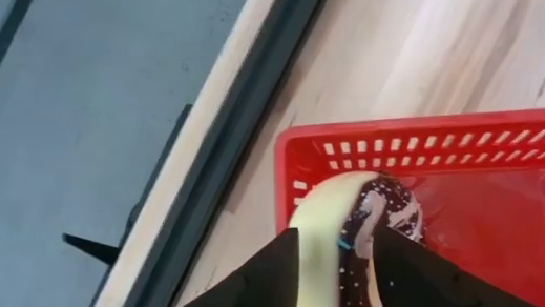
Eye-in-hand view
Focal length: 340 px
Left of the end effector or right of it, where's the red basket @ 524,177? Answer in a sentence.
Relative to the gripper, the red basket @ 524,177 is on the right.
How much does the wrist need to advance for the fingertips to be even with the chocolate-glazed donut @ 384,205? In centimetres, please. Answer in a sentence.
Along where the gripper points, the separation between its tips and the chocolate-glazed donut @ 384,205 is 1.8 centimetres.
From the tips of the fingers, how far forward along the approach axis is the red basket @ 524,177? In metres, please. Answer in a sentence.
Only counting the approach direction, the red basket @ 524,177 is forward of the fingertip plane by 0.065 metres.
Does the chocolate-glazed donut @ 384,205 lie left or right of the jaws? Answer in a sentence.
The side of the gripper that the chocolate-glazed donut @ 384,205 is on is the right.
